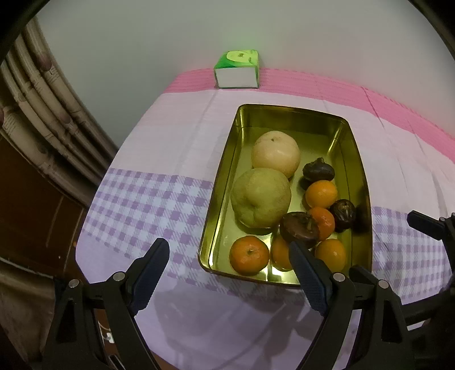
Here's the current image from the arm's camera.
Q1. Pushed sideways the short way to the frame's border, which border does the gold metal tray at column 320, row 134 hit, left or right?
A1. Right

Q2. To slide the gold metal tray at column 320, row 134 away from the centre of the photo, which side of it should I push, right or left?
A2. Left

